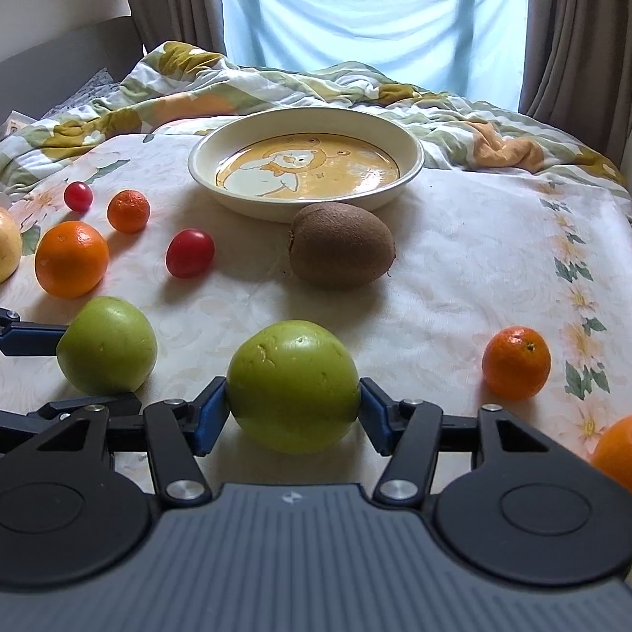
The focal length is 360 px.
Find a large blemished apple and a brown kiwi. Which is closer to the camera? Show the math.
Large blemished apple: pixel (291, 380), depth ≈ 11.4 cm
Brown kiwi: pixel (340, 246), depth ≈ 19.0 cm
Depths: 11.4 < 19.0
Closer to the camera: large blemished apple
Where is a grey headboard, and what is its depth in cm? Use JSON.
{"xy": [43, 75], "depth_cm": 92.3}
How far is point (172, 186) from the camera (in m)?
0.309
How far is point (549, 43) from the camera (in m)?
0.729
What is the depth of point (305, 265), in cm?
19.8
